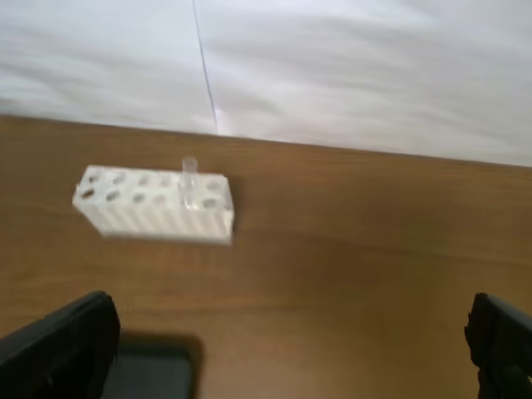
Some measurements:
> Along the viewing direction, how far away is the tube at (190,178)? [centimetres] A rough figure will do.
Approximately 44 centimetres
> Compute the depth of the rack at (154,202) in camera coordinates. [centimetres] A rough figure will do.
Approximately 43 centimetres
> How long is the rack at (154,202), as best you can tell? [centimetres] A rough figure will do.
Approximately 19 centimetres
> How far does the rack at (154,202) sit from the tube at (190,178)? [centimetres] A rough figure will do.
Approximately 5 centimetres
